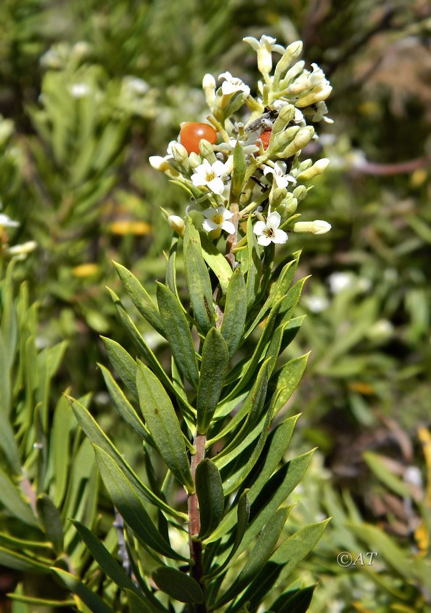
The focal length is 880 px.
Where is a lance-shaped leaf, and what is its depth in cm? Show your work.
Pixel: (163, 425)
Endpoints: (138, 361), (190, 491)
Size in pixels = sqrt((190 - 138)^2 + (491 - 361)^2) = 140 px
Physical size ≈ 2.6 cm
Distance = focal length * physical size / size in pixels = 880 * 2.6 / 140 = 16.3 cm
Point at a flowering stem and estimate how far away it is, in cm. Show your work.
Pixel: (196, 519)
Endpoints: (196, 433), (196, 612)
Size in pixels = 612 - 433 = 179 px
Physical size ≈ 3.6 cm
Distance = focal length * physical size / size in pixels = 880 * 3.6 / 179 = 17.7 cm
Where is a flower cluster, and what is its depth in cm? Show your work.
Pixel: (252, 149)
Endpoints: (214, 238), (295, 43)
Size in pixels = sqrt((295 - 214)^2 + (238 - 43)^2) = 211 px
Physical size ≈ 4.4 cm
Distance = focal length * physical size / size in pixels = 880 * 4.4 / 211 = 18.4 cm
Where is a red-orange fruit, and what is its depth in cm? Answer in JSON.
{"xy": [196, 135], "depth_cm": 18.6}
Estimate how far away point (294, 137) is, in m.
0.174
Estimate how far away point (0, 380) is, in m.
0.198
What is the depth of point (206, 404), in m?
0.170
